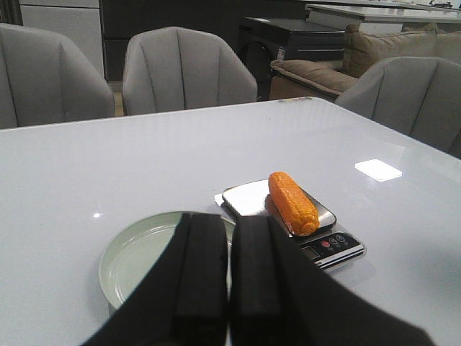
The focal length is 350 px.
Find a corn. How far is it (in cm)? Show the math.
Pixel: (297, 209)
Opposite edges: (278, 210), (305, 195)
Span in pixels = sqrt((305 - 278)^2 + (210 - 195)^2) = 31 px
Physical span: about 4.4 cm
Distance = focal length * physical span / span in pixels = 350 * 4.4 / 31 = 49.7 cm
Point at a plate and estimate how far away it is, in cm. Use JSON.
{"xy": [135, 249], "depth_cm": 46.8}
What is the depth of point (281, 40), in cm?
212.7
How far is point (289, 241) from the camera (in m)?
0.097
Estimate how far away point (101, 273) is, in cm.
40.7
